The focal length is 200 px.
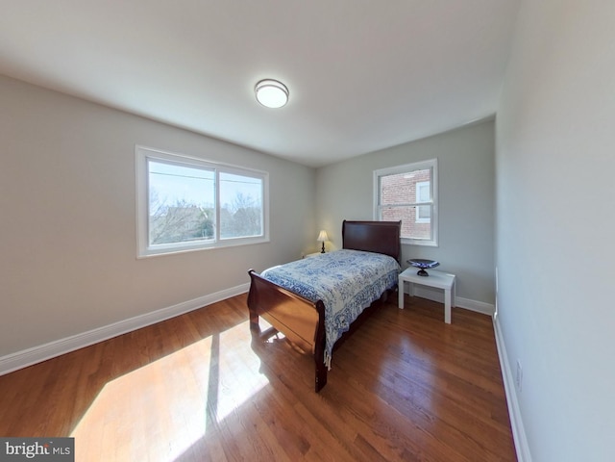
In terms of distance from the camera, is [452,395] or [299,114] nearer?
[452,395]

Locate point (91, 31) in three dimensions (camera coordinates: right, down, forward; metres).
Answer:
(-1.39, -1.28, 1.28)

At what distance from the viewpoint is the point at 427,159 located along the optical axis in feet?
9.54

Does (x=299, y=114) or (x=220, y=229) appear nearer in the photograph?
(x=299, y=114)

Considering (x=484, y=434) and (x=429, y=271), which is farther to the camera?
(x=429, y=271)

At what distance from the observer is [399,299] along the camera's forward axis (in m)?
2.75

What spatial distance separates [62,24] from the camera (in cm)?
124

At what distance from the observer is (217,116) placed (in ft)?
7.52

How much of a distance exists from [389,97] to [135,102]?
256 centimetres

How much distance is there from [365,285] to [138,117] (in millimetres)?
3209

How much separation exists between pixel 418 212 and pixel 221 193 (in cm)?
306

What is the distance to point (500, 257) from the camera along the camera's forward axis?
1.92m

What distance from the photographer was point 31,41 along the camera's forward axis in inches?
53.0

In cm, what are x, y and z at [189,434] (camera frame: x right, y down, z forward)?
(-72, 125, 122)

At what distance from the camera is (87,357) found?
6.08 feet

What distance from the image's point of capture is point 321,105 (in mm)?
2080

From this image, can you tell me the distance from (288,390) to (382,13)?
102 inches

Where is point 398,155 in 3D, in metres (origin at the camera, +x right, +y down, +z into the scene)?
(1.46, -1.21, 3.19)

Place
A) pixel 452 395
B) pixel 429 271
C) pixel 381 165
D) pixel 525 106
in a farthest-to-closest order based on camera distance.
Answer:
pixel 381 165
pixel 429 271
pixel 452 395
pixel 525 106

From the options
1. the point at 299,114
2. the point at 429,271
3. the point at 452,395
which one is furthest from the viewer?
the point at 429,271

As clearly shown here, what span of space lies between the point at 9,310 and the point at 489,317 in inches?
191

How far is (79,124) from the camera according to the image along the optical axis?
194cm

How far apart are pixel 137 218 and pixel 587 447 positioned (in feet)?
10.8
